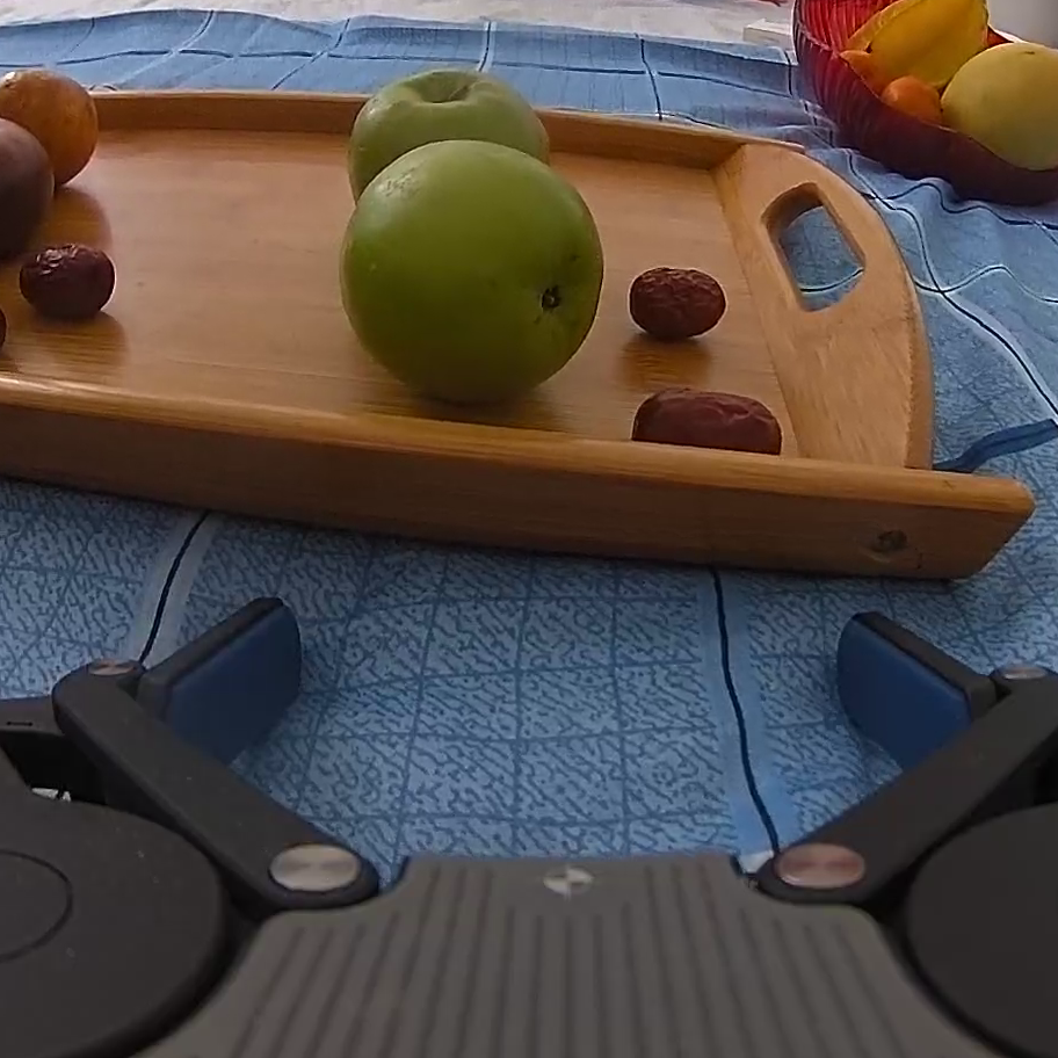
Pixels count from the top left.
Input: Which side of the photo is the rectangular bamboo tray near (204, 412) not on, left or right?
Output: right
Input: Should a planner that only sees the left half of the picture be able to grasp the red bowl near (919, 151)?
Output: no
